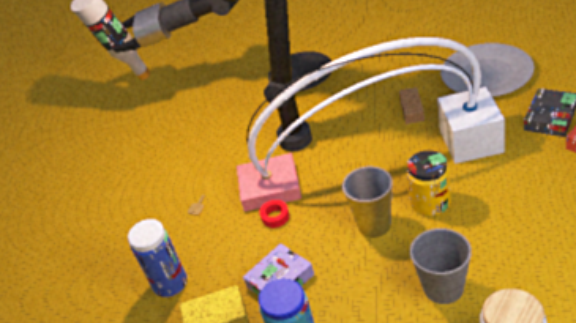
1. I want the one farther from the camera, the point at (275,284) or the point at (486,120).
The point at (486,120), by depth.
2. I want the one farther from the camera, the point at (243,304) or the point at (543,111).
The point at (543,111), by depth.
3. I want the one farther from the camera, the point at (507,65) or the point at (417,167).
The point at (507,65), by depth.
4. Give me the range from the camera to the point at (265,172). Measure in m.
Maybe 1.35 m.
5. Estimate the distance that separates the point at (265,172) and the point at (507,65). Measure in m.
The distance is about 0.55 m.
